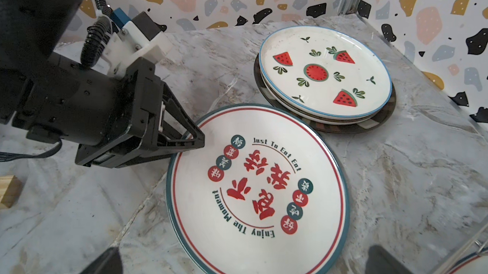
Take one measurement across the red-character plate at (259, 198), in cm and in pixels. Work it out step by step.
Actual size ~ 19.0 cm
Edges: (206, 273), (312, 130)
Size in pixels = sqrt((312 - 206)**2 + (273 - 130)**2) = 178 px
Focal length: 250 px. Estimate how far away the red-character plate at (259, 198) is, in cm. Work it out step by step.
Depth = focal length * actual size / size in pixels = 250 * 19.0 / 178 = 26.7 cm
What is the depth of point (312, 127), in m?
0.332
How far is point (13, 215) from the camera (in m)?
0.255
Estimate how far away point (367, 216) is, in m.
0.285
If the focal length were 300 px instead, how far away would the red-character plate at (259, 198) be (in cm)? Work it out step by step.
Depth = focal length * actual size / size in pixels = 300 * 19.0 / 178 = 32.0 cm
